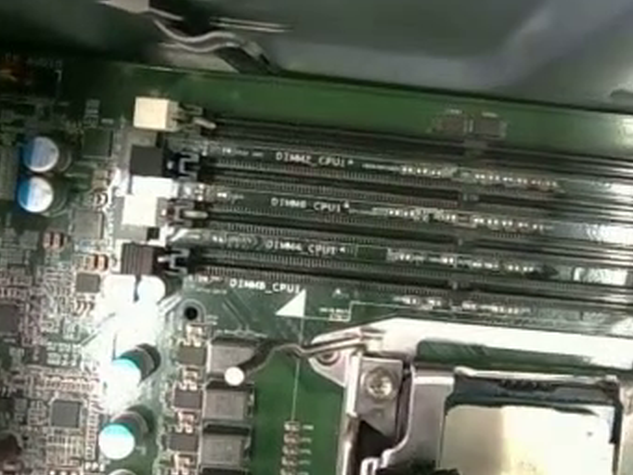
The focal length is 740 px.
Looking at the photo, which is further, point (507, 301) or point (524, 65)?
point (507, 301)

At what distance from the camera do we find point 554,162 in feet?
0.553

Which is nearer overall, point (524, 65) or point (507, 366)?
point (524, 65)

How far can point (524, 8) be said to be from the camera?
110 millimetres

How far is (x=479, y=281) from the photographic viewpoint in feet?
0.562

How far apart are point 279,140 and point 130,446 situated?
3.01 inches

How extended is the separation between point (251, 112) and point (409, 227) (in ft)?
0.148

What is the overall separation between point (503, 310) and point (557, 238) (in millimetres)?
21

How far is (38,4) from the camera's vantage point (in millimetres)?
132

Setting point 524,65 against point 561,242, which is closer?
point 524,65

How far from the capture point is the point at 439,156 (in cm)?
17.0

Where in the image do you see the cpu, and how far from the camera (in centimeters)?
(541, 459), 16.6 centimeters

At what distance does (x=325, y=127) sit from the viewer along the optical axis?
17.0 centimetres

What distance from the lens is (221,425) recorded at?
17.4cm

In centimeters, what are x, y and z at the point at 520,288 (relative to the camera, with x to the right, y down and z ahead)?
(4.8, 1.2, 17.1)

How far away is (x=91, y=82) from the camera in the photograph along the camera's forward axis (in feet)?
0.568

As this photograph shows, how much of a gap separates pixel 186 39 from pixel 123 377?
7.5cm

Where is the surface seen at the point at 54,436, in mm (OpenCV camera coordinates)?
(-61, 46, 177)
